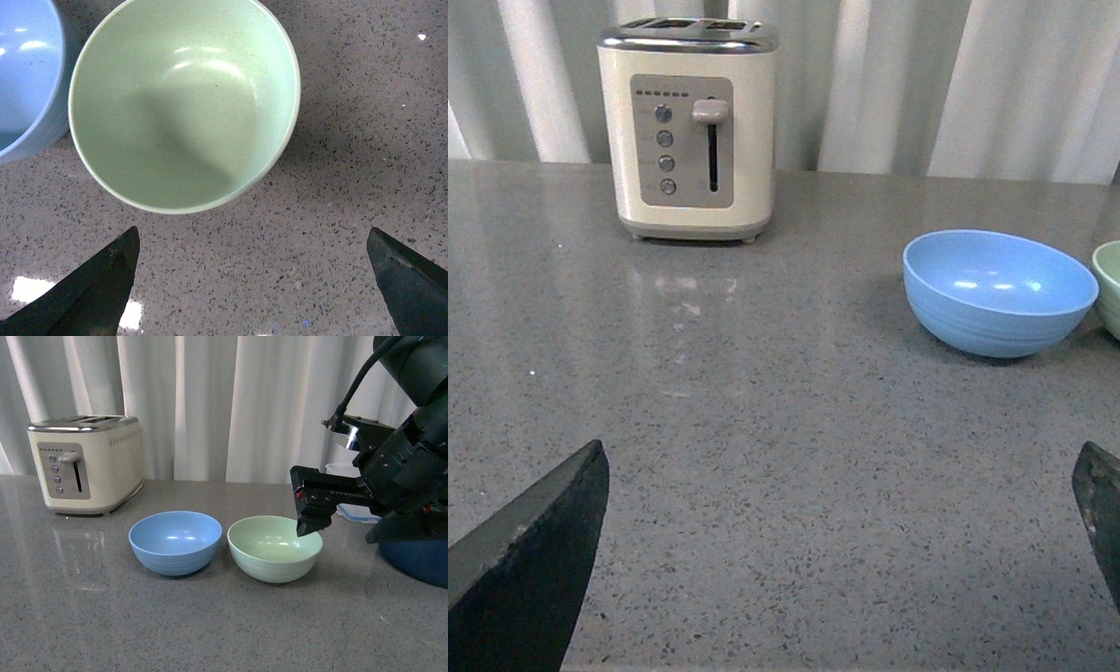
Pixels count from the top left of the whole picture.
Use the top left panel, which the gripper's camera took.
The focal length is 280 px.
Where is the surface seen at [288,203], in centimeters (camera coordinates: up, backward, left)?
(-2.2, -19.0, -4.3)

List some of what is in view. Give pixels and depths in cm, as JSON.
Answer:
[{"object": "blue bowl", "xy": [24, 70], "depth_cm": 23.8}, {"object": "green bowl", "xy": [183, 105], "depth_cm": 20.9}]

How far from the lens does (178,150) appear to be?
0.681 feet

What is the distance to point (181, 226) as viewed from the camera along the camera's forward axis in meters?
0.20

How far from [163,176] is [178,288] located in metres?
0.08

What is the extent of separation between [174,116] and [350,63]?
0.429ft

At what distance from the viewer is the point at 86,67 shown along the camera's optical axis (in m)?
0.16

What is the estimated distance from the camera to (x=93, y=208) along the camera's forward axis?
8.48 inches

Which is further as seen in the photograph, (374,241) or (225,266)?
(225,266)

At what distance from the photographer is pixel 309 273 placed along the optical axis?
0.18 m

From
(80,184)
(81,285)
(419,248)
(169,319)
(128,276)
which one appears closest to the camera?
(81,285)

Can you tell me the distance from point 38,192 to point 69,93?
0.356 feet

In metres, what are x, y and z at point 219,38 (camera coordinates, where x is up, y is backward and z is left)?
(0.089, -0.185, 0.004)

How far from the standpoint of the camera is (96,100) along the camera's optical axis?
0.17 m

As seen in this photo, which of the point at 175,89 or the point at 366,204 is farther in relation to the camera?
the point at 175,89

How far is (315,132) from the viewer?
0.628 feet

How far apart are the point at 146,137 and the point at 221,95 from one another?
6.3 centimetres

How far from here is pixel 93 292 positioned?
0.07m
